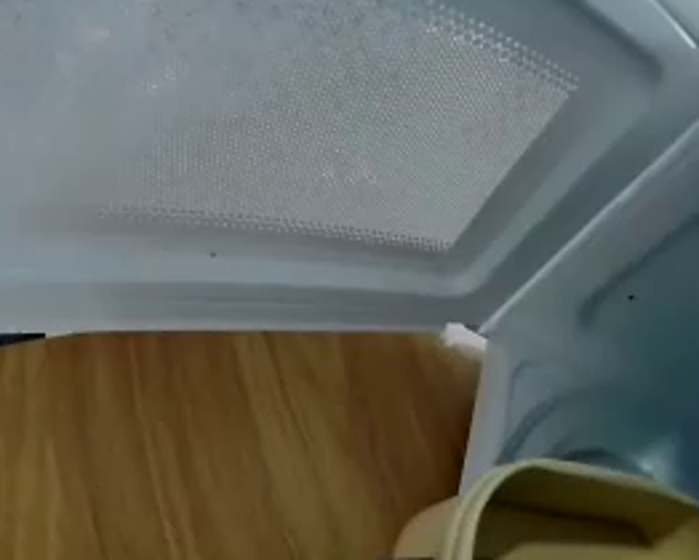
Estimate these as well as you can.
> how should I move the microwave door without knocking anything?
Swing it slowly on its hinge and make sure the yellow tub is clear before closing.
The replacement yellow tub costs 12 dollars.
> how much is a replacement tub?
12 dollars
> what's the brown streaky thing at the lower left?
wood-grain surface
> How far is the worktop seen at <140, 460> from me, looking through this camera? Use a full sentence.
From the viewpoint of this photo, the worktop seen at <140, 460> is 18.8 cm away.
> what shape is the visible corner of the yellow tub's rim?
The rim's corner is rounded.
